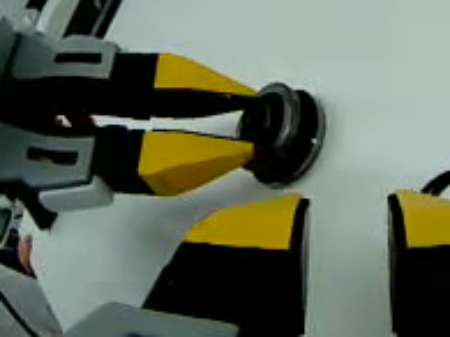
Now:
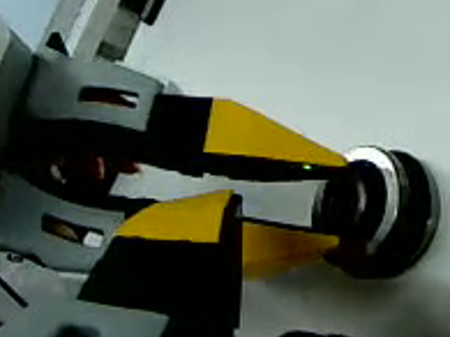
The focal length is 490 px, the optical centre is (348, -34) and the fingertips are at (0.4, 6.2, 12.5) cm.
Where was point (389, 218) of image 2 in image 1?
[285, 132]
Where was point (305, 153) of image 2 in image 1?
[230, 89]
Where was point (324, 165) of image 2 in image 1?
[241, 95]
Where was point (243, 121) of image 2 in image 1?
[184, 69]
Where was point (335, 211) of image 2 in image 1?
[250, 129]
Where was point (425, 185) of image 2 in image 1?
[315, 113]
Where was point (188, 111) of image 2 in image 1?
[140, 65]
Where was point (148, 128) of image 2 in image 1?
[111, 76]
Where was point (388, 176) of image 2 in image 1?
[287, 101]
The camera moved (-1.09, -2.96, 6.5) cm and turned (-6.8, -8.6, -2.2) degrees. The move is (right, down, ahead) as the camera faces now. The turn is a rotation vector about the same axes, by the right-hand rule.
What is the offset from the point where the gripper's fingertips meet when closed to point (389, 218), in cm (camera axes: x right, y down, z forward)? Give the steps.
Same point in image 1: (285, 132)
Lens distortion: too large to triangulate
Depth ≈ 12.6 cm
Right of the camera ≈ 1.2 cm
Down from the camera ≈ 7.2 cm
Offset = (right, down, depth) - fingertips = (1.2, 7.2, 12.6) - (0.4, 6.2, 12.5) = (0.8, 1.0, 0.1) cm
Would the fingertips close on that exact spot? maybe
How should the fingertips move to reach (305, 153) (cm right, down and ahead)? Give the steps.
Same point in image 1: (230, 89)
Lens distortion: large, but it mostly cancels out here
With the camera's turn undone = (230, 89) rotated by (6.8, 8.6, 2.2) degrees = (304, 23)
Parallax in y = 23 - 153 = -130 px
Pixels from centre = 23 - (-34) = 57 px
Depth = (focal length × move down - pixels from centre × move ahead) / parallax = (490 × (-2.96) - 57 × 6.5) / (-130) = (-1450.4 - 370.5) / (-130) = -1820.9 / (-130) = 14.0 cm
Right of the camera ≈ -1.3 cm
Down from the camera ≈ 5.7 cm
Offset = (right, down, depth) - fingertips = (-1.3, 5.7, 14.0) - (0.4, 6.2, 12.5) = (-1.7, -0.5, 1.5) cm
Would the fingertips close on that exact spot? maybe
